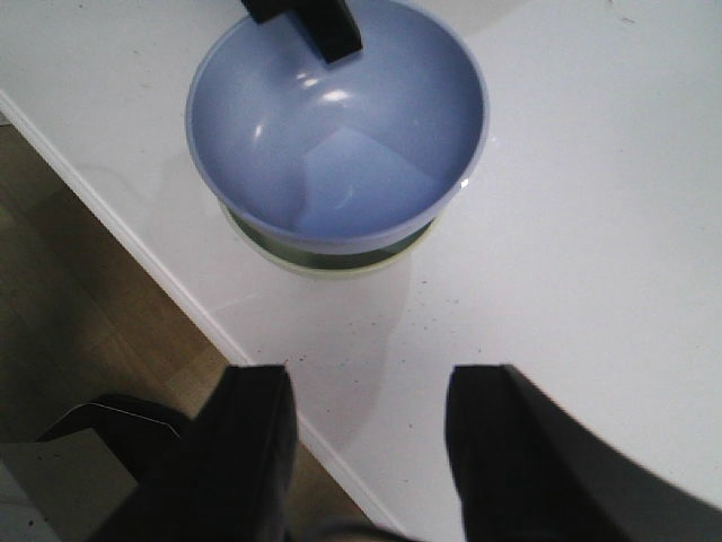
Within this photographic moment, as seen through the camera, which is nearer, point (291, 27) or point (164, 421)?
point (291, 27)

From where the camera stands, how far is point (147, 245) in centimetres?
35.2

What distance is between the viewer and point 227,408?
0.311 feet

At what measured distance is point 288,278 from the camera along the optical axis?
1.136ft

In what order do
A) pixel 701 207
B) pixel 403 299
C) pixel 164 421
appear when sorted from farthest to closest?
pixel 164 421, pixel 701 207, pixel 403 299

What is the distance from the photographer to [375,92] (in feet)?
1.100

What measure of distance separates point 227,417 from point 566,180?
0.346 meters

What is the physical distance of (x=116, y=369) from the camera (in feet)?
3.792

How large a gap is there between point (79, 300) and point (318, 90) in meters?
1.061

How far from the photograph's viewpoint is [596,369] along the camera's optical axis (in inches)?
13.18

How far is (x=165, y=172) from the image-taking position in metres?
0.372

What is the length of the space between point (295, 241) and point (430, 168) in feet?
0.339

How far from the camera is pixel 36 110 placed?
38.5 centimetres

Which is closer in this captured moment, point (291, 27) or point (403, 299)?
point (291, 27)

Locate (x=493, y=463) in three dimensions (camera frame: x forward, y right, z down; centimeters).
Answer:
(8.3, 2.0, 3.1)

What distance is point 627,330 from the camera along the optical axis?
13.60 inches

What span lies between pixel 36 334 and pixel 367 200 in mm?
1091

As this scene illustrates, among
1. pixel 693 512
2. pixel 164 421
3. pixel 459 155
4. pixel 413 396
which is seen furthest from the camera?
pixel 164 421

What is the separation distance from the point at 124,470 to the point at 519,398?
92.8 centimetres

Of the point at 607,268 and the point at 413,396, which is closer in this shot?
the point at 413,396

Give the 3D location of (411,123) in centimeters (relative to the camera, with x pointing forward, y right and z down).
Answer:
(33.1, 3.2, -8.0)

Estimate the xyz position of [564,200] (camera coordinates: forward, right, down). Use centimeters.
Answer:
(37.9, 14.1, -3.9)

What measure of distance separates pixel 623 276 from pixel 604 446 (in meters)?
0.310
